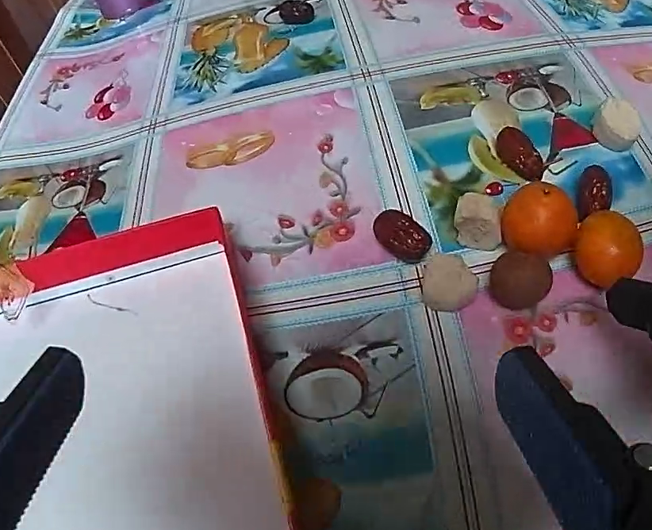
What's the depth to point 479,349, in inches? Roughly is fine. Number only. 8
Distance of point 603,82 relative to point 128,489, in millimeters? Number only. 336
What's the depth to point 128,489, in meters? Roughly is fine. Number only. 0.17
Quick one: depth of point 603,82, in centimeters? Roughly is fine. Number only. 26
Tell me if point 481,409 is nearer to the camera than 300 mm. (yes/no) Yes.
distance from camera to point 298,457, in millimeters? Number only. 180
